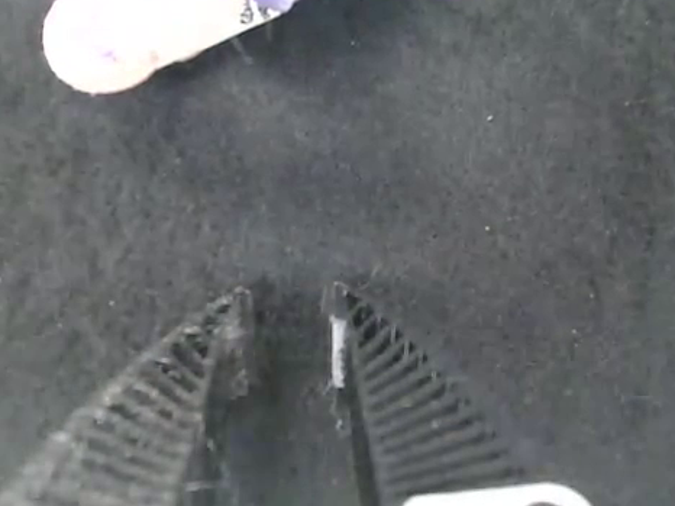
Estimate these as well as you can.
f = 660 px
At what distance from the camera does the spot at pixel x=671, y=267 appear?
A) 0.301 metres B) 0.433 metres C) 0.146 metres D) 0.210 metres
C) 0.146 metres
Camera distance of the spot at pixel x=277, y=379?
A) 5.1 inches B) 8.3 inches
A) 5.1 inches
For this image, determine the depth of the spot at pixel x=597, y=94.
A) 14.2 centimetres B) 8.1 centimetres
A) 14.2 centimetres
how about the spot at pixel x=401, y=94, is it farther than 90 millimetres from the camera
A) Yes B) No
A) Yes
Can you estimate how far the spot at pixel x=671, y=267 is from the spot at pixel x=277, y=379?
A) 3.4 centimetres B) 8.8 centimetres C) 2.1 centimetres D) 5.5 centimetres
B) 8.8 centimetres
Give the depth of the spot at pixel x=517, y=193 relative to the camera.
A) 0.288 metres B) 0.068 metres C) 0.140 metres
C) 0.140 metres
